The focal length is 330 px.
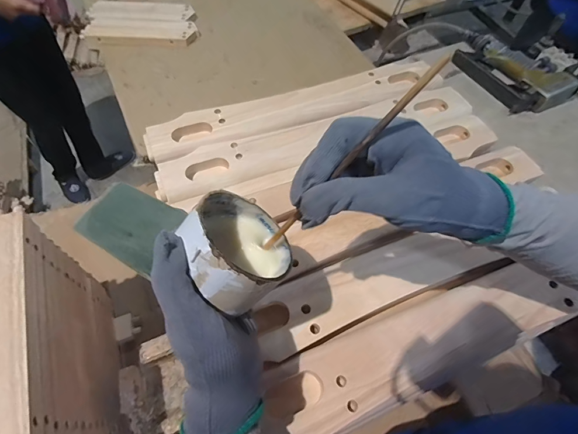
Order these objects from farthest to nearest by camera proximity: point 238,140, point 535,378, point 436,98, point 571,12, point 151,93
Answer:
point 571,12
point 151,93
point 535,378
point 436,98
point 238,140

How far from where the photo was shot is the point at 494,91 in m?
0.682

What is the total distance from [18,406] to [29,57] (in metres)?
1.405

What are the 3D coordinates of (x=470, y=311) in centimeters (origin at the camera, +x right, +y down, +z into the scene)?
(19.3, 10.1, 36.8)

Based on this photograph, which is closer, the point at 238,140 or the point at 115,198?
the point at 115,198

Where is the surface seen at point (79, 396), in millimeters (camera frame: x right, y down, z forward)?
(-249, 213, 384)

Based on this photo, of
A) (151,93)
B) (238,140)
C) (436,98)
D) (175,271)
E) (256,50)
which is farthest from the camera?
(256,50)

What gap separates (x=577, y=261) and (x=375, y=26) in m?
1.088

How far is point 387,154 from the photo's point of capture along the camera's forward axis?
0.654 ft

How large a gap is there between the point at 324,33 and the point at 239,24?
26.8 cm

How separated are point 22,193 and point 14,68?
0.593m

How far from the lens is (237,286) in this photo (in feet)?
0.701

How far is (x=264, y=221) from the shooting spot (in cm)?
27.8

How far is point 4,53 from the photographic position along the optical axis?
1123 mm

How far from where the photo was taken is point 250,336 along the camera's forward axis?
24.7 centimetres

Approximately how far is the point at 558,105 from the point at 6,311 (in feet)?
2.981

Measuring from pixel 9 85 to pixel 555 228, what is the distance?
1.627 m

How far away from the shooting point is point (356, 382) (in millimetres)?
326

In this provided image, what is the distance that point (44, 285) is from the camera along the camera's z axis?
0.380 m

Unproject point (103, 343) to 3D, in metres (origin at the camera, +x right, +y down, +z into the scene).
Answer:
(-0.287, 0.195, 0.500)

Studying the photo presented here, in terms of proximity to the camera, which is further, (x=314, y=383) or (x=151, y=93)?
(x=151, y=93)

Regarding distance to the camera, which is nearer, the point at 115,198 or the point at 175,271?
the point at 175,271

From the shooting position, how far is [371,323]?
35.5 centimetres
